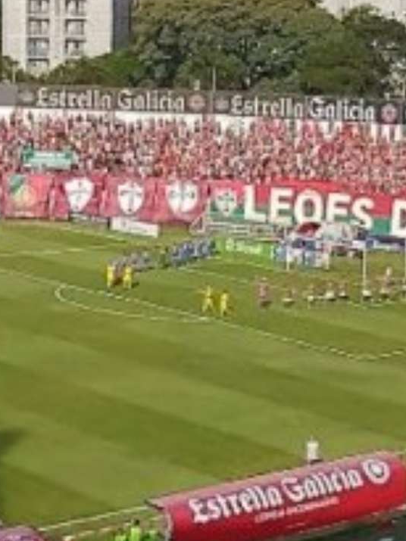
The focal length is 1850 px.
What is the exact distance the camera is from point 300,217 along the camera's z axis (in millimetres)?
71800

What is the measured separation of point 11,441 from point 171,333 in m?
12.9

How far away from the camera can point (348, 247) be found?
65390 mm

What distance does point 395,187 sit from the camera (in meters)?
75.2

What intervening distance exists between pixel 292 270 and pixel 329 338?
11.9 meters

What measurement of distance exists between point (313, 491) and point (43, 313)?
21.8m

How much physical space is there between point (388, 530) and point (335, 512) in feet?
6.01

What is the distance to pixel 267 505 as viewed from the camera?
31.6 m

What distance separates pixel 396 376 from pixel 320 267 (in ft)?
55.3

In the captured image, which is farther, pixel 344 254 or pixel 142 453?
pixel 344 254

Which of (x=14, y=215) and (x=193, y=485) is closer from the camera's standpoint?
(x=193, y=485)

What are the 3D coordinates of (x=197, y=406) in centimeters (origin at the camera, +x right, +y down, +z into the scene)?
(-13, 307, 4148)

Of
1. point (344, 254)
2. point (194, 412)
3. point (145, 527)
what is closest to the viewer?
point (145, 527)

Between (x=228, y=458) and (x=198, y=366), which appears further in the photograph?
(x=198, y=366)

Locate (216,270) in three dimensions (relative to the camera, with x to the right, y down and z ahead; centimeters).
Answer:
(44, 0, 6173)

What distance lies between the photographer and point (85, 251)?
6565 centimetres

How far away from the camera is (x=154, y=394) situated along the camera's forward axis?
42.6 meters

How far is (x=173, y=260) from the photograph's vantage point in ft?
205

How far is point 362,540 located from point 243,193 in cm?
4383

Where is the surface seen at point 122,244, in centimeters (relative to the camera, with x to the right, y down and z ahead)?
(-295, -94, 6776)

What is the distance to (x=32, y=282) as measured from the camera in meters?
58.5

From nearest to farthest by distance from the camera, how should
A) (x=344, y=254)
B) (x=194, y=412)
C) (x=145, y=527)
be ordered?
(x=145, y=527)
(x=194, y=412)
(x=344, y=254)

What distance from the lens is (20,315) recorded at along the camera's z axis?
52.6 meters
